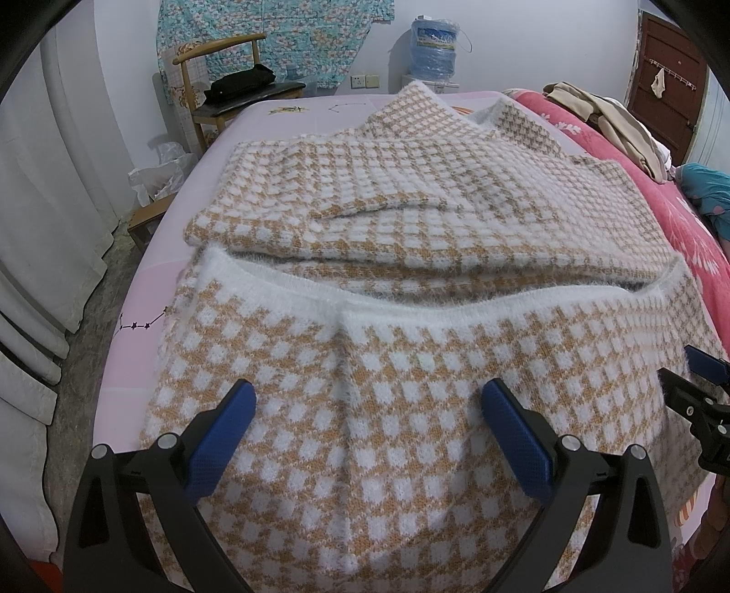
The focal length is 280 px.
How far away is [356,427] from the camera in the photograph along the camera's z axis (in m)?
0.10

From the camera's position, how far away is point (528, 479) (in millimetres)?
65

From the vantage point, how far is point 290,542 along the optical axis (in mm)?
76

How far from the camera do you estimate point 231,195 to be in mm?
154

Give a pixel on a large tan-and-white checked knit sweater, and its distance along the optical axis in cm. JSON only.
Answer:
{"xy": [411, 219], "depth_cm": 15.2}

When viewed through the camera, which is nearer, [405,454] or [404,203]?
[405,454]

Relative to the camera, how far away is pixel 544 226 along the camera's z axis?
0.467 ft

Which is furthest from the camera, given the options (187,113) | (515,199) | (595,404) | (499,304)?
(187,113)

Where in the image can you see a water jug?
[434, 50]

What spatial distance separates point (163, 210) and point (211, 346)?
967mm

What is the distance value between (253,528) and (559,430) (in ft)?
0.41

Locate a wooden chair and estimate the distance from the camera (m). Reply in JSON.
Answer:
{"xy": [275, 92], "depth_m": 0.789}

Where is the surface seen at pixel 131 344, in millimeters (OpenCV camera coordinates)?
(-155, 25, 138)

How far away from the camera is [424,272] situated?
0.14m

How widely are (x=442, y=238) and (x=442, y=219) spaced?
0.02 meters

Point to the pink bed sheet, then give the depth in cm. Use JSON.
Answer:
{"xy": [137, 338], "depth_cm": 14.0}

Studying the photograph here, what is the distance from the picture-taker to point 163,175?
3.102 ft

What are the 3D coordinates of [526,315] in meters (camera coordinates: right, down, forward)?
(0.073, 0.004, 0.112)

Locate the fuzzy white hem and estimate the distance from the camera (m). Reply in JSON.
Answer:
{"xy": [410, 316], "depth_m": 0.121}

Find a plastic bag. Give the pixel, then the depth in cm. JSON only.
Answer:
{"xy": [160, 174], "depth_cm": 93.2}

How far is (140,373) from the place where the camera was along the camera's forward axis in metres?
0.13

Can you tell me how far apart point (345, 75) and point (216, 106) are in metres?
0.88

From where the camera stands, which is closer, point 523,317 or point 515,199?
point 523,317
